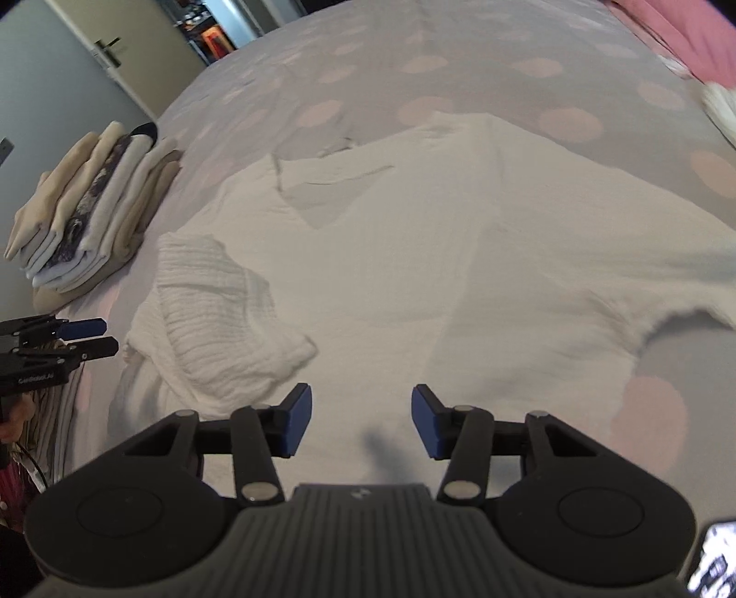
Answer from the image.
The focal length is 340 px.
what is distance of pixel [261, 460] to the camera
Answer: 0.07 metres.
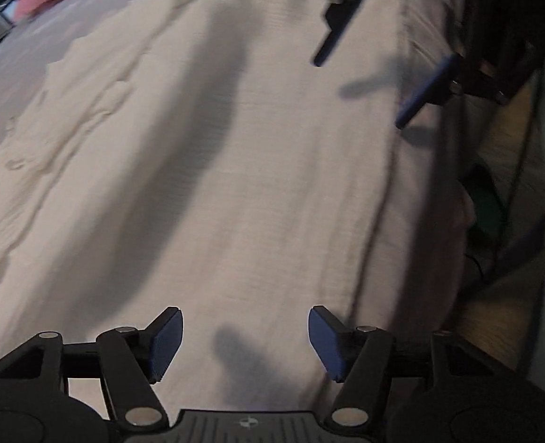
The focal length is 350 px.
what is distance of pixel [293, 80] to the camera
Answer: 0.25 metres.
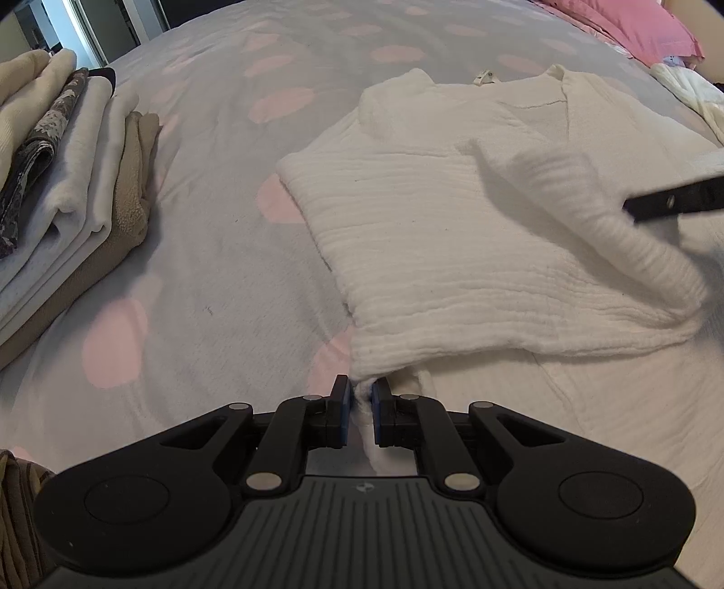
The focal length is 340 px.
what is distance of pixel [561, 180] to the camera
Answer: 0.16 metres.
